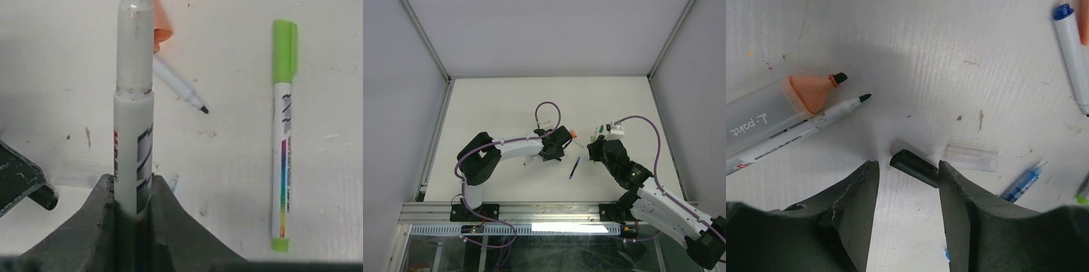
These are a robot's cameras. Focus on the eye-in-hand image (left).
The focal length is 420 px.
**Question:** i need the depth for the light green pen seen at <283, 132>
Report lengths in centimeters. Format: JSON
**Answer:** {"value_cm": 25.7}

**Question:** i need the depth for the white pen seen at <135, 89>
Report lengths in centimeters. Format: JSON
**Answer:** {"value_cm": 9.8}

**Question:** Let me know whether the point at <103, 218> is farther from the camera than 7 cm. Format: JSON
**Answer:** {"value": true}

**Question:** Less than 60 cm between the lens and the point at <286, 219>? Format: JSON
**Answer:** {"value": true}

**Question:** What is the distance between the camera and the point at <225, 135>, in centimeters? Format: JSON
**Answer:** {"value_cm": 27.4}

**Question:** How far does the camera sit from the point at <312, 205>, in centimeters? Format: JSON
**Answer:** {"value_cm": 25.3}

